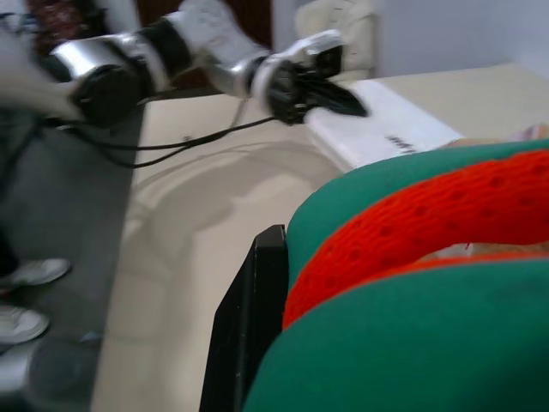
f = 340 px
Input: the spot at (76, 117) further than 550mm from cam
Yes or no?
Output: No.
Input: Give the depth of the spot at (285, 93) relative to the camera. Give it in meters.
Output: 0.351m.
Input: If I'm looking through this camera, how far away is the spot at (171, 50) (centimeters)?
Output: 35.1cm.
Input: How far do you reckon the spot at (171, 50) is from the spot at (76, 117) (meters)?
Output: 0.117m.
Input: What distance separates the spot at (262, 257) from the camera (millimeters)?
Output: 74mm.
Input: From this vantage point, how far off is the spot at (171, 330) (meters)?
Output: 0.285m.
